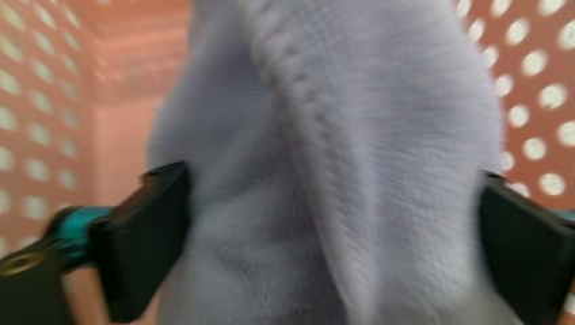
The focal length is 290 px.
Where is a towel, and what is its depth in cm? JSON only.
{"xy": [326, 176], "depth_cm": 7.4}
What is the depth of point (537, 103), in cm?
16.4
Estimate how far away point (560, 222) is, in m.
0.065
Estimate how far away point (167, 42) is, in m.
0.199
